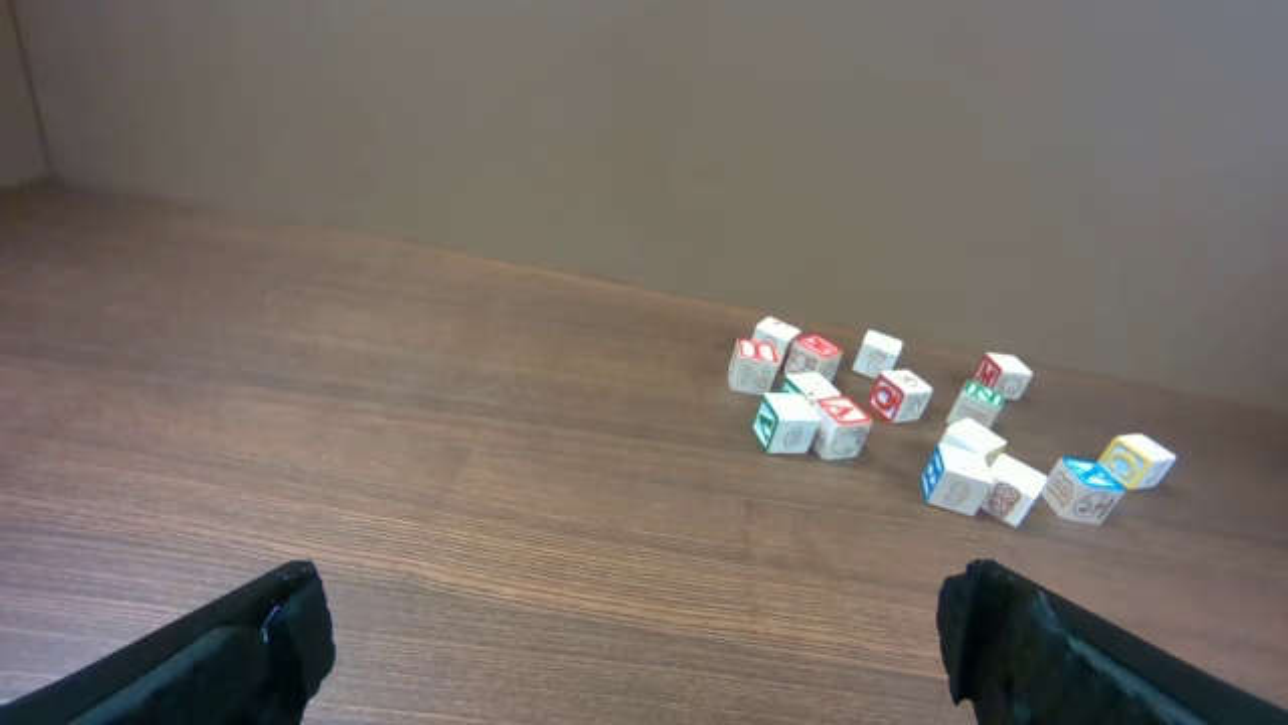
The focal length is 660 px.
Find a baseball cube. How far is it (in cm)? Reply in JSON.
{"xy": [785, 425], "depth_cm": 42.2}
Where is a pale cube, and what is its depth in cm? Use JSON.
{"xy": [1083, 492], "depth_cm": 42.1}
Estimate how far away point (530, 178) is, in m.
0.58
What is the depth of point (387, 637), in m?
0.27
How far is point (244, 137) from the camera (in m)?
0.57
